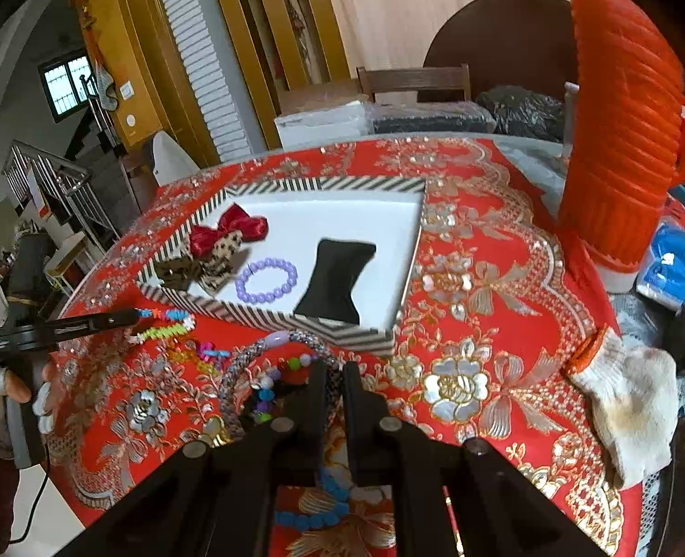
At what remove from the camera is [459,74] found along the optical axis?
28.49 inches

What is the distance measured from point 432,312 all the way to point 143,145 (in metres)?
1.47

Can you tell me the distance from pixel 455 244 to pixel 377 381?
172mm

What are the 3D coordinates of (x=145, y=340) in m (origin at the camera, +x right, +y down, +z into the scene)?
(-0.231, 0.069, 0.266)

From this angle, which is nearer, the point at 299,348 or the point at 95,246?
the point at 299,348

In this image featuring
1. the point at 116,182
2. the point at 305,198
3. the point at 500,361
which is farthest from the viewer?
the point at 116,182

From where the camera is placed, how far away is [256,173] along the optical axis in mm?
570

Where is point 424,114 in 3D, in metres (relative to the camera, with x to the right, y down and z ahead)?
(0.216, -0.428, 0.624)

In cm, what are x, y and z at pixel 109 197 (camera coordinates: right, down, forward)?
(-241.7, -90.3, 211.7)

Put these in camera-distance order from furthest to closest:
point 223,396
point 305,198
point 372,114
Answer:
point 372,114, point 305,198, point 223,396

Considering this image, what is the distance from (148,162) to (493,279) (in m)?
1.49

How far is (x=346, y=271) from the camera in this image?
23.1 centimetres

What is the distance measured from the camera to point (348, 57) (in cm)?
91.2

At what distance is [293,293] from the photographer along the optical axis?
10.68 inches

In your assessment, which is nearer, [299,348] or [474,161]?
[299,348]

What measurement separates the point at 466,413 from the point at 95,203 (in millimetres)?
2683

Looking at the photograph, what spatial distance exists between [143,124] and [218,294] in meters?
1.34

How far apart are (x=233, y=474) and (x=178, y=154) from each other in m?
1.38

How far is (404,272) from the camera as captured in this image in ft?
0.87

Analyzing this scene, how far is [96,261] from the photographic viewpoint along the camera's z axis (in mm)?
1951

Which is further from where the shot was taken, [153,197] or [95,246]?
[95,246]

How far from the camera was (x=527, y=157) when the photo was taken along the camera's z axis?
0.45m

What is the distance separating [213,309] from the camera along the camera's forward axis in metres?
0.25
